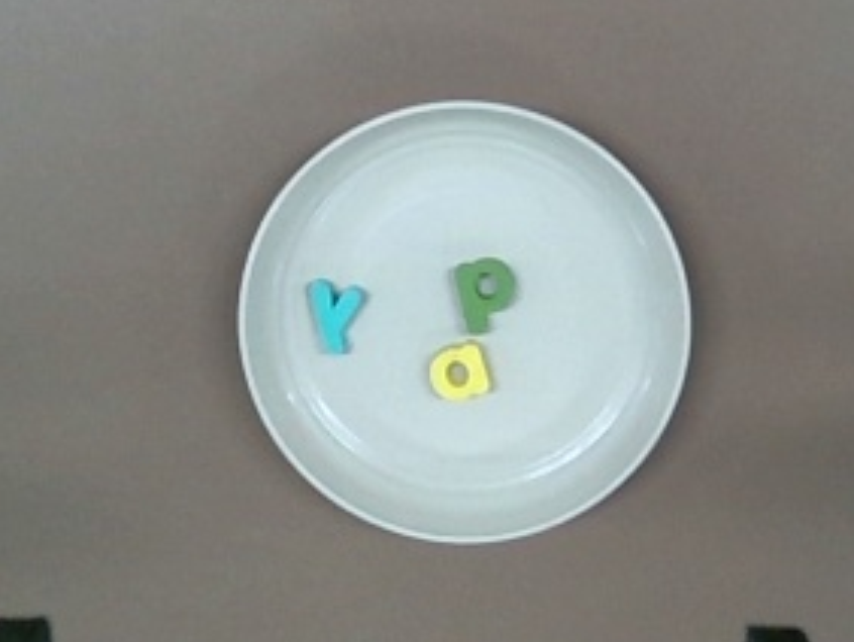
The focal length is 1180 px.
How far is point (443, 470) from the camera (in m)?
0.540
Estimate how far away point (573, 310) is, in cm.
52.8
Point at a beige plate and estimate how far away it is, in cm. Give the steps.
Position in the image: (552, 467)
Opposite edges: (237, 322), (691, 322)
Apparent size = 691 - 237 = 454 px
Real size ~ 19.9 cm
Depth = focal length * real size / apparent size = 1180 * 19.9 / 454 = 51.7 cm
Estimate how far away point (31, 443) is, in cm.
55.4
